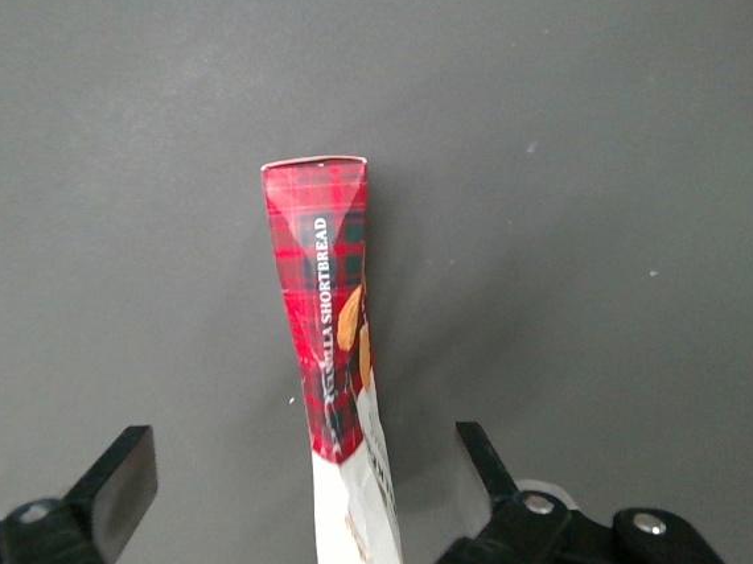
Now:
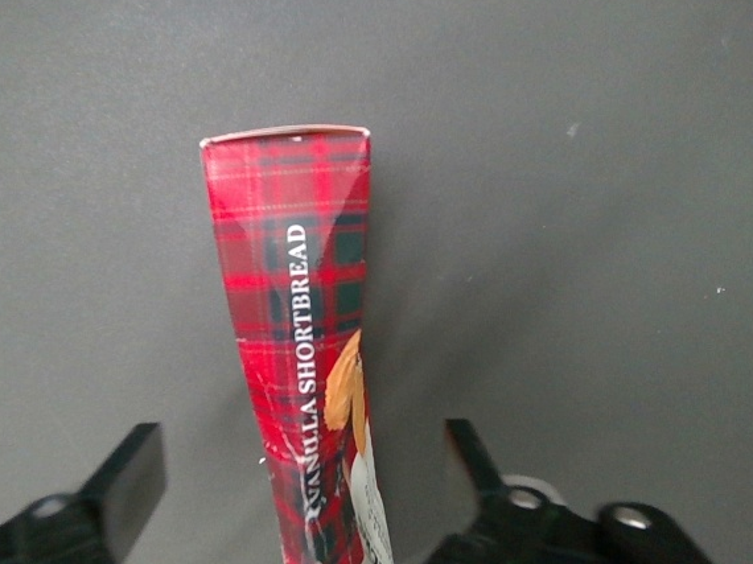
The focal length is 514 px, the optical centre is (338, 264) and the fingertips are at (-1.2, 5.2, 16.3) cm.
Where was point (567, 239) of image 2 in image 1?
[529, 232]
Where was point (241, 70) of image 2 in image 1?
[278, 106]
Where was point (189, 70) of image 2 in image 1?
[240, 106]
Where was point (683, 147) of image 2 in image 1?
[621, 160]
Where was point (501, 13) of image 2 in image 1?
[474, 60]
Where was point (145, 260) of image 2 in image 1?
[207, 247]
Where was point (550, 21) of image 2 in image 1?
[513, 66]
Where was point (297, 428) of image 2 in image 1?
[319, 344]
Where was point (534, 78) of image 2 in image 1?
[501, 109]
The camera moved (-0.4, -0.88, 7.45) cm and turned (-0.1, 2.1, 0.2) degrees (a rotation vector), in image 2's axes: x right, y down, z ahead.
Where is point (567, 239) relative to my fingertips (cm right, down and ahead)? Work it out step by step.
In image 1: (529, 232)
Lens distortion: small
With the camera's turn undone = (529, 232) rotated by (0.1, -2.1, -0.2) degrees = (508, 231)
Shift in x = 508 − 567 = -59 px
Pixels from centre = 508 − 338 = 170 px
Depth = (focal length × move right − pixels from centre × move ahead) / shift = (514 × (-0.4) − 170 × 7.45) / (-59) = (-205.6 − 1266.5) / (-59) = -1472.1 / (-59) = 25.0 cm
Right of the camera = (x − centre x) × depth / focal length = (567 − 338) × 25.0 / 514 = 11.1 cm
Down from the camera = (y − centre y) × depth / focal length = (239 − 264) × 25.0 / 514 = -1.2 cm
From the fingertips = (right, down, depth) − fingertips = (11.1, -1.2, 25.0) − (-1.2, 5.2, 16.3) = (12.3, -6.4, 8.7) cm
Between the fingers? no
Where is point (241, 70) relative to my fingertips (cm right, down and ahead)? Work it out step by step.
In image 1: (278, 106)
Lens distortion: small
With the camera's turn undone = (278, 106) rotated by (0.1, -2.1, -0.2) degrees = (258, 104)
Shift in y = 104 − 70 = 34 px
Pixels from centre = 104 − 264 = -160 px
Depth = (focal length × move down − pixels from centre × move ahead) / shift = (514 × (-0.88) − (-160) × 7.45) / 34 = (-452.32 − (-1192)) / 34 = 739.68 / 34 = 21.8 cm
Right of the camera = (x − centre x) × depth / focal length = (241 − 338) × 21.8 / 514 = -4.1 cm
Down from the camera = (y − centre y) × depth / focal length = (70 − 264) × 21.8 / 514 = -8.2 cm
From the fingertips = (right, down, depth) − fingertips = (-4.1, -8.2, 21.8) − (-1.2, 5.2, 16.3) = (-2.9, -13.4, 5.5) cm
Between the fingers? no
